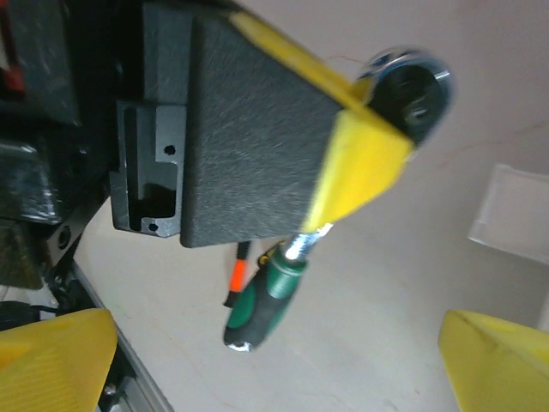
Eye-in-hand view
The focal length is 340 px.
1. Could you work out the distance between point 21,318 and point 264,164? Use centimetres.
Roughly 44.5 cm.
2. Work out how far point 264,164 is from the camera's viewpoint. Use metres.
Roughly 0.078 m.
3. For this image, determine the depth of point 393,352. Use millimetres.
Roughly 253 mm.
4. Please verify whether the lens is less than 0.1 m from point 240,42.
Yes.
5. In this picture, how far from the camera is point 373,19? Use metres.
Roughly 0.317 m.
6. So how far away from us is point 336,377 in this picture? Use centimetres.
Roughly 27.3 cm.
